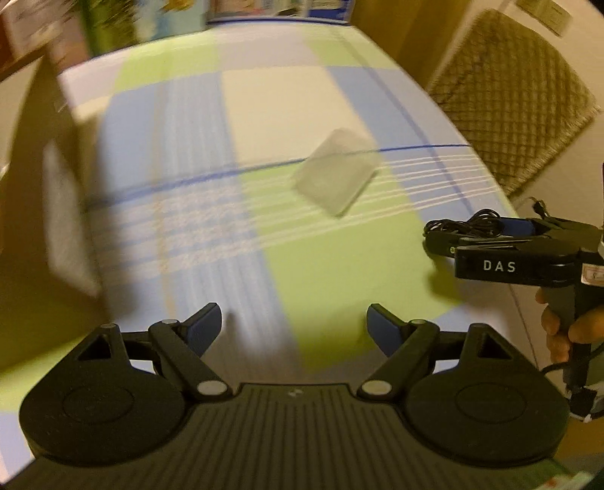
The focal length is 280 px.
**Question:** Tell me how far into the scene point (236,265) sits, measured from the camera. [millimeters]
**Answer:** 195mm

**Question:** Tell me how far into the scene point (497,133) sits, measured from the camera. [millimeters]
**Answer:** 565mm

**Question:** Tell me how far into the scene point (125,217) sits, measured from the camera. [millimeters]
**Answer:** 196mm

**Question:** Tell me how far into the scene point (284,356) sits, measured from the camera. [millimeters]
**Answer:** 170mm

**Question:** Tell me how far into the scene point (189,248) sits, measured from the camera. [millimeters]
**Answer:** 195mm

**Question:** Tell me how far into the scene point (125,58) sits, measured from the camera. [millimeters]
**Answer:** 301mm

